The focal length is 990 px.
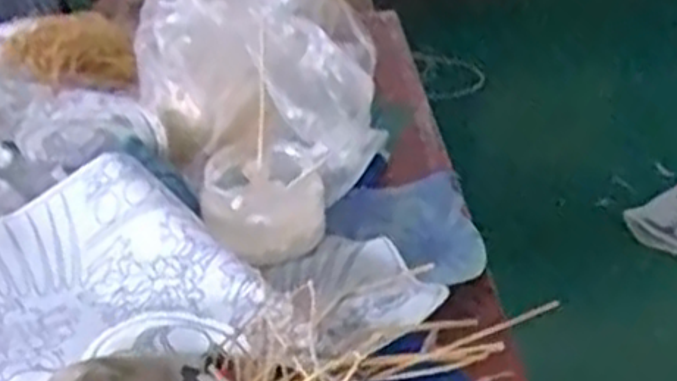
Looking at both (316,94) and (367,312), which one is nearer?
(367,312)

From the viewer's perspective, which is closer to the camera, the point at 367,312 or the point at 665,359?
the point at 367,312

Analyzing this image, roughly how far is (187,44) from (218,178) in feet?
0.54

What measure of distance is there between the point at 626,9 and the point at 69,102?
171.7 cm

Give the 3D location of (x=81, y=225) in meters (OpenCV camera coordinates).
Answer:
(-0.228, 0.031, 0.869)

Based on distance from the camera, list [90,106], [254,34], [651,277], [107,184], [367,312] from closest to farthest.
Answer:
[367,312] → [107,184] → [254,34] → [90,106] → [651,277]

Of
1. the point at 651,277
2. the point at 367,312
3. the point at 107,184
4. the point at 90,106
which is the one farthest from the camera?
the point at 651,277

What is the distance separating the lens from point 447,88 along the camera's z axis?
7.959 feet

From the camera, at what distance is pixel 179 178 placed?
976 millimetres

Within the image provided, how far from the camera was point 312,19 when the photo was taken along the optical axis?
1.02 metres

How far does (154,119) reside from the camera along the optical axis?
3.260 ft

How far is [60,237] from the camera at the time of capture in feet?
2.87

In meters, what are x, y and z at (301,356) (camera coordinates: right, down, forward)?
(-0.026, 0.117, 0.695)

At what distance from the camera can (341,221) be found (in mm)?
930

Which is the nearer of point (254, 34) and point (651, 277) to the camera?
point (254, 34)

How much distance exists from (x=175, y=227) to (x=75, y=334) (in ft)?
0.40

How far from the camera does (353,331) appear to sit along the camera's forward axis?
76.7cm

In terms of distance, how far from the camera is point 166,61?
99.9 centimetres

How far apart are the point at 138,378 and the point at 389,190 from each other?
0.38 m

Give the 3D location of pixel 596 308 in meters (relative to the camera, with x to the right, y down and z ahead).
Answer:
(0.536, 0.244, 2.064)

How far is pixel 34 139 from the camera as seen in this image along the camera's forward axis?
997 millimetres

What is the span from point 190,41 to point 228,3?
54 millimetres

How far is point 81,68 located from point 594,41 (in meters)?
1.57
